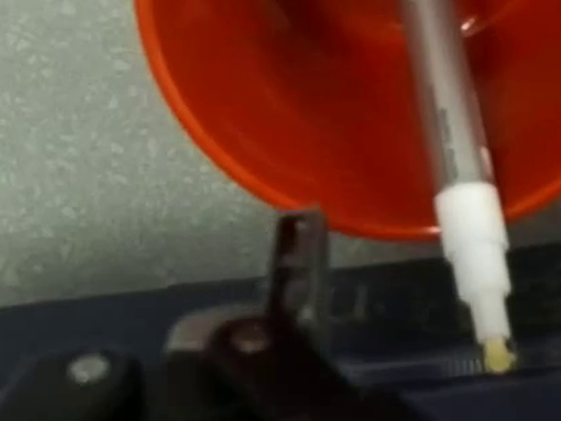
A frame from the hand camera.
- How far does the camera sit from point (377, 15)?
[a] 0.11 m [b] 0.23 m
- [b]
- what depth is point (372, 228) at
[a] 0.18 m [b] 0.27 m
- [a]
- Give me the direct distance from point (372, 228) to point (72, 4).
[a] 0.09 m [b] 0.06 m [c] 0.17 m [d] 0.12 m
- [d]
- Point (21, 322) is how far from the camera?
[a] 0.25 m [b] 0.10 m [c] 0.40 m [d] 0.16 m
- [a]
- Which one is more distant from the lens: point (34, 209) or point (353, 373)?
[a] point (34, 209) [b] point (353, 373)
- [a]
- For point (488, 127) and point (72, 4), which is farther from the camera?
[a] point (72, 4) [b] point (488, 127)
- [a]
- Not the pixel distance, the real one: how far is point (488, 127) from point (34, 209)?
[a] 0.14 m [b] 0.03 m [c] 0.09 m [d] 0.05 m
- [a]
